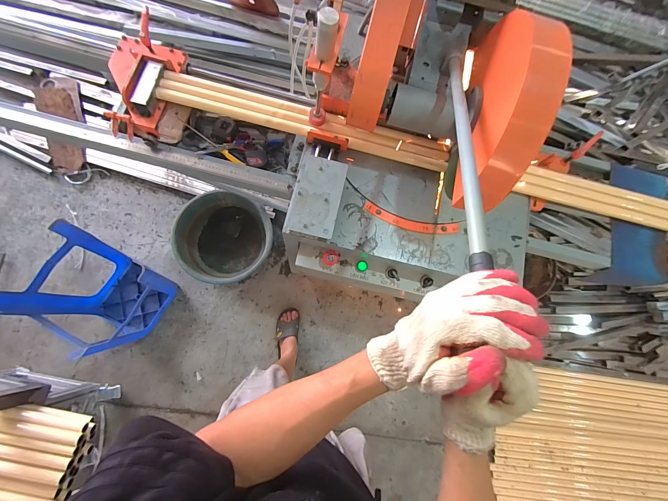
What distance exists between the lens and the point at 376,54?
597mm

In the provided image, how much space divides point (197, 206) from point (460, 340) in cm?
133.8

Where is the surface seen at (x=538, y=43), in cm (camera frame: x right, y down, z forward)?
(32.1, -32.5, 49.1)

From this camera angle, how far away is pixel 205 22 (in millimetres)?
1637

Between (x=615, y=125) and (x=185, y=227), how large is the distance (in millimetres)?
2142

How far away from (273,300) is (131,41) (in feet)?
3.353

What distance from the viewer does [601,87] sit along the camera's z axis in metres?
1.623

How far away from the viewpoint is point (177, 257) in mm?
1281

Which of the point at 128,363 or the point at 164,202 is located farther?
the point at 164,202

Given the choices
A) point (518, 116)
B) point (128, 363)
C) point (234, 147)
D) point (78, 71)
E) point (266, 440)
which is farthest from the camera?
point (78, 71)

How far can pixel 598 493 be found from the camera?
1419mm

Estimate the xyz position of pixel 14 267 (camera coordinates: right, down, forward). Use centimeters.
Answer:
(-142.0, 7.6, 136.7)

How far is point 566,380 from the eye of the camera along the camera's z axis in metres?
1.464

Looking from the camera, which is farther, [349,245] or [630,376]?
[630,376]

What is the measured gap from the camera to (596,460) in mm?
1436

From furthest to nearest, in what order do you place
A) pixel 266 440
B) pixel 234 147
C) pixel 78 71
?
pixel 78 71 → pixel 234 147 → pixel 266 440

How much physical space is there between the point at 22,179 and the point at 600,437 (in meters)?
3.021

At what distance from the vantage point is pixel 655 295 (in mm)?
1478

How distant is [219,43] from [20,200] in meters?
1.261

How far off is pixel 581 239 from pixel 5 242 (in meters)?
2.631

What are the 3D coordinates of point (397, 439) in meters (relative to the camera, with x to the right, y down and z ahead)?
(0.274, 0.811, 1.347)

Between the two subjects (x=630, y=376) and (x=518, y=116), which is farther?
(x=630, y=376)

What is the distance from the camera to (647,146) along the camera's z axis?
1.583 metres
